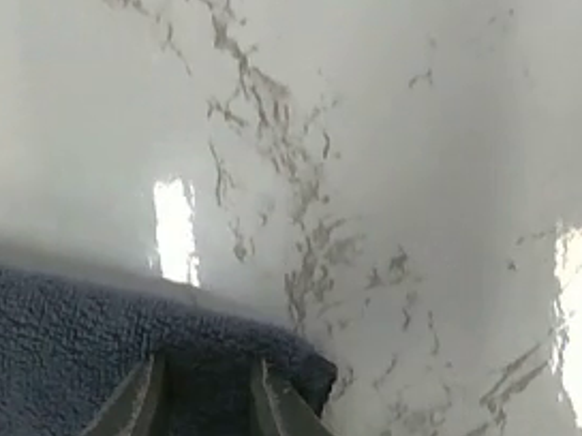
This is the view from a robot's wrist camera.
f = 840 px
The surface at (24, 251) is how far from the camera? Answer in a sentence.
The estimated depth of the surface at (24, 251) from the camera is 6.3in.
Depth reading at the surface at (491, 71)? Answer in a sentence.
In this image, the depth of the surface at (491, 71) is roughly 5.5in.
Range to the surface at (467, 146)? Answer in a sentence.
The z-distance from the camera to the surface at (467, 146) is 5.6in.
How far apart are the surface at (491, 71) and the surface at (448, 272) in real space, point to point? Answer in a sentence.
Going straight from the surface at (491, 71) to the surface at (448, 272) covers 1.3in.
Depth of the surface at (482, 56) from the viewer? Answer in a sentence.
From where the picture was taken, the surface at (482, 56) is about 5.5in away.
